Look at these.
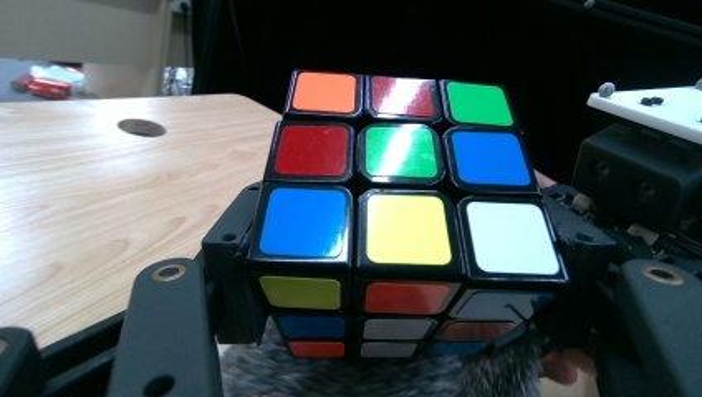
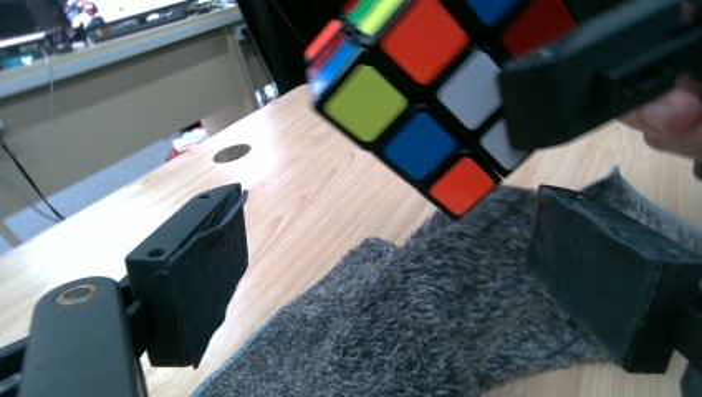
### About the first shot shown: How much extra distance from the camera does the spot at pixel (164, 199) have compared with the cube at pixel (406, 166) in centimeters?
23.3 centimetres

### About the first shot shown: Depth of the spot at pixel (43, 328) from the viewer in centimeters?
18.6 centimetres

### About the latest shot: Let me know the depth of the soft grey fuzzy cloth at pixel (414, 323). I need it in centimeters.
13.8 centimetres

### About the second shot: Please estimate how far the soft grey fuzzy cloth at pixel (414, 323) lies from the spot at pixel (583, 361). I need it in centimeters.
9.6 centimetres

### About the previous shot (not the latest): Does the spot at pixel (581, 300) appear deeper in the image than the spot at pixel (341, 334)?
no

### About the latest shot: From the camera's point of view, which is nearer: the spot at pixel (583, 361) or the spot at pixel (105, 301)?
the spot at pixel (105, 301)

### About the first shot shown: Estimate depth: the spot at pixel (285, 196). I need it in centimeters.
7.8 centimetres

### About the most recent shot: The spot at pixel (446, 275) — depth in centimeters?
13.9 centimetres

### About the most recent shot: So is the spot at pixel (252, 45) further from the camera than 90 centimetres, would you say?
yes

